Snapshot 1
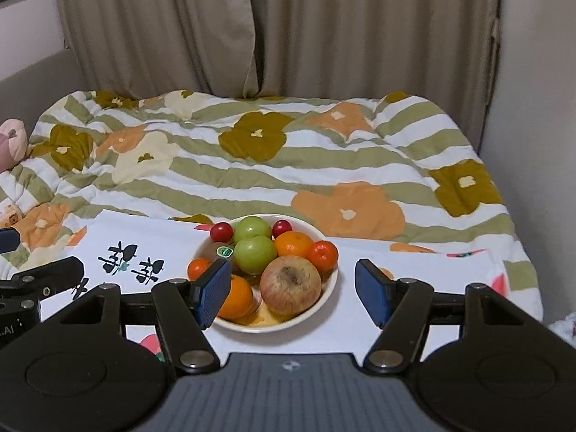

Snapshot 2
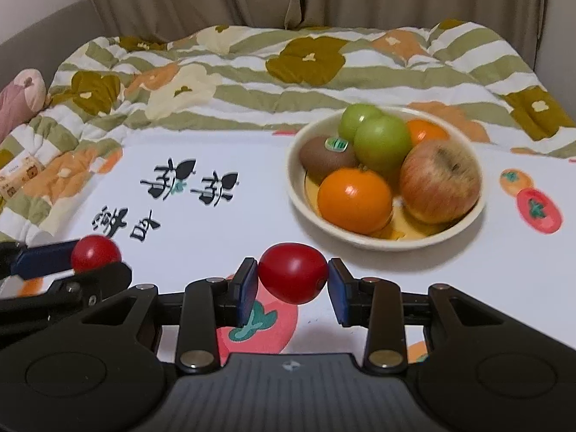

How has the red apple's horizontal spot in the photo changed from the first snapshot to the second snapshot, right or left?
Right.
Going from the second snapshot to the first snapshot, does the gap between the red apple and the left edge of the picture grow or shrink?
Shrink.
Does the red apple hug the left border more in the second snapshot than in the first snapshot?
No.
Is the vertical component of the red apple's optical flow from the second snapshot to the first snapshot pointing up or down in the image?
Down.
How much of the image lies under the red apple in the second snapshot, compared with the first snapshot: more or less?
More.
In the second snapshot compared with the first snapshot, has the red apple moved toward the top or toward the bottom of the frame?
Toward the top.
